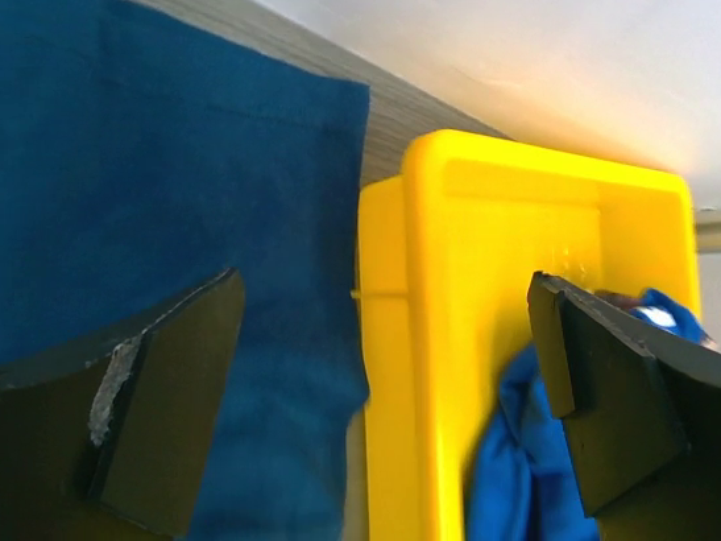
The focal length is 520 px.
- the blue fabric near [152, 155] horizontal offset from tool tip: Left 0.09 m.
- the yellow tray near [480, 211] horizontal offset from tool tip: Right 0.05 m.
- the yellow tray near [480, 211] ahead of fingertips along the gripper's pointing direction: 0.12 m.
